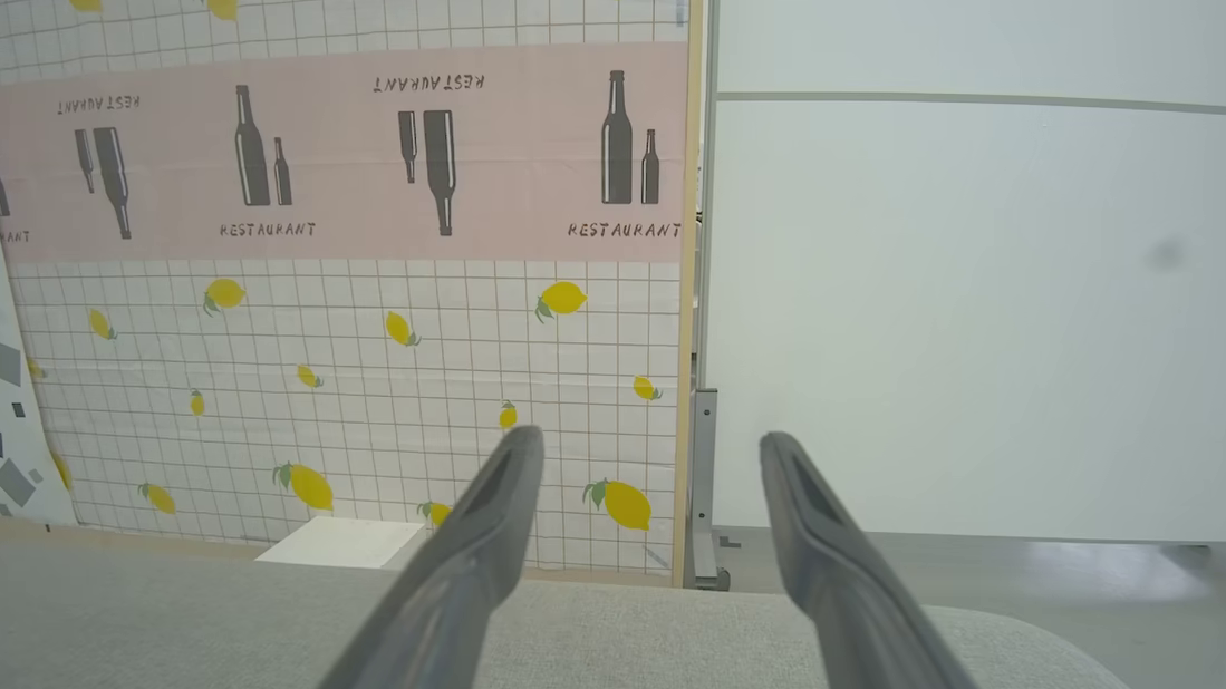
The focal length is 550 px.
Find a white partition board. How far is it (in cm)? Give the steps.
Pixel: (1030, 282)
Edges: (1016, 535), (1033, 106)
Apparent size = √((1033 - 1016)² + (535 - 106)²) = 429 px
True size ≈ 80.2 cm
Distance = focal length · true size / apparent size = 550 · 80.2 / 429 = 102.8 cm
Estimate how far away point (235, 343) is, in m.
0.95
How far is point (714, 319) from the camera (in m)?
1.05
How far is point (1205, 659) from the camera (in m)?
0.98
